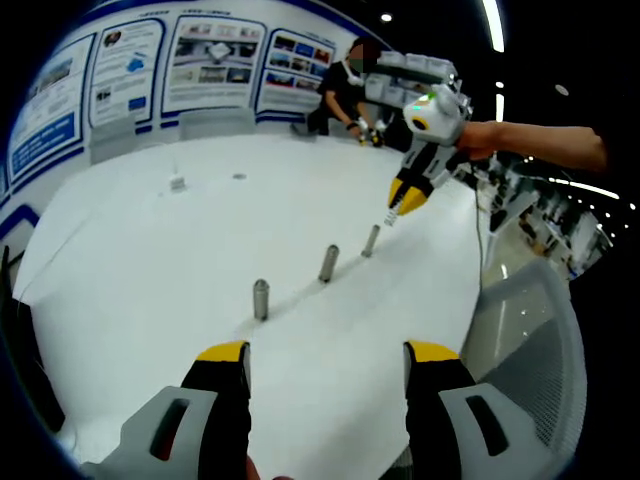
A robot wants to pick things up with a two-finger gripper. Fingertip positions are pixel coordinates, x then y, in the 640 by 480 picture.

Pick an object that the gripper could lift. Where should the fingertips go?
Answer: [[247, 302], [274, 302]]

